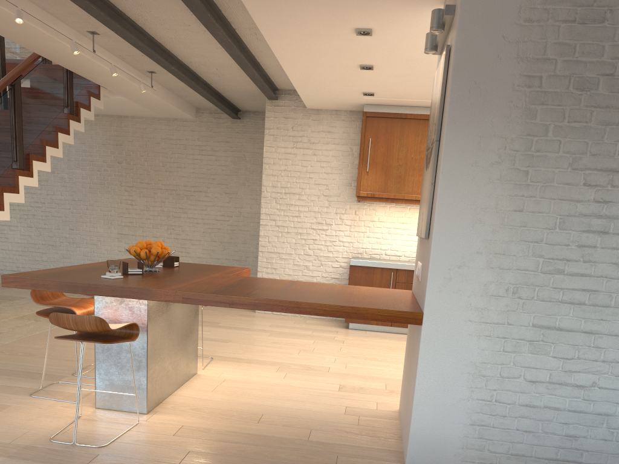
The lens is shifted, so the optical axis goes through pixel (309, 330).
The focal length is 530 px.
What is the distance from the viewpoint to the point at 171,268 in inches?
164

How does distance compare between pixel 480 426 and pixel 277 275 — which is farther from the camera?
pixel 277 275

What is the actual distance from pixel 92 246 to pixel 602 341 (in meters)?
8.68

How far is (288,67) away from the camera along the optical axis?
517 centimetres

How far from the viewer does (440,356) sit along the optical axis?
2.91 meters

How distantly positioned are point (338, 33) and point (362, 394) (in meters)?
2.87

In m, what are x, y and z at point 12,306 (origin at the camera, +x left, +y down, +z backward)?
(3.85, -0.31, -6.84)

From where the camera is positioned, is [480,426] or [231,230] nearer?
[480,426]

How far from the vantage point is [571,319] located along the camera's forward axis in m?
2.79

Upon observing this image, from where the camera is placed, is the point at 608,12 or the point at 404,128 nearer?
the point at 608,12

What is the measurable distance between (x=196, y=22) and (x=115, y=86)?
2467 mm

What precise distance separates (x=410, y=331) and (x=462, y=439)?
927mm

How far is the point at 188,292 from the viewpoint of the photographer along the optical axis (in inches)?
119

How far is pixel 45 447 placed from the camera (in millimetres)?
2990

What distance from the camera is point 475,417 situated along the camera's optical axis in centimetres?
296

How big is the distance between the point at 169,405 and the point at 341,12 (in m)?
3.04

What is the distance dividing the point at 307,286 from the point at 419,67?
8.70 feet

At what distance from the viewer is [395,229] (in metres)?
7.15

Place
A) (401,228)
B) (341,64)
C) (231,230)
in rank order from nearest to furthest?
(341,64), (401,228), (231,230)

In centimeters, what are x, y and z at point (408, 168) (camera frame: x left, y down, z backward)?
(-124, -202, -657)

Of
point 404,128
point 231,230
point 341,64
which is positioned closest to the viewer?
point 341,64

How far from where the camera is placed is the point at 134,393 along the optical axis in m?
3.56

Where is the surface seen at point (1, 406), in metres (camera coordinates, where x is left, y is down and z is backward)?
(2.07, 0.51, -3.54)
